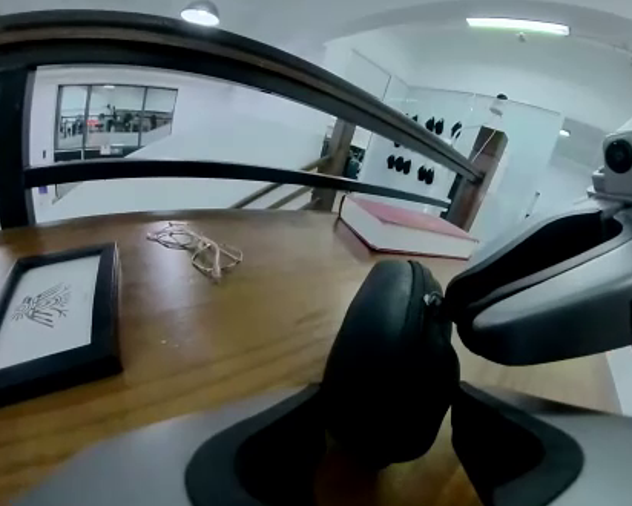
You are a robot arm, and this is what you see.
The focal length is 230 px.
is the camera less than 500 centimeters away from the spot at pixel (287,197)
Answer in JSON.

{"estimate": true}

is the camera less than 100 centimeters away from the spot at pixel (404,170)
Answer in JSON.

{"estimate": false}

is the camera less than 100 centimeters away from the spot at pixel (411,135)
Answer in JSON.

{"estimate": true}

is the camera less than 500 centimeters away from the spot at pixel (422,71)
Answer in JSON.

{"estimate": true}

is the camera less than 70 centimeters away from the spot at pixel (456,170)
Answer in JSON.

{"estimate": false}

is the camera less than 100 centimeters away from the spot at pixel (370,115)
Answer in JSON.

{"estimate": true}

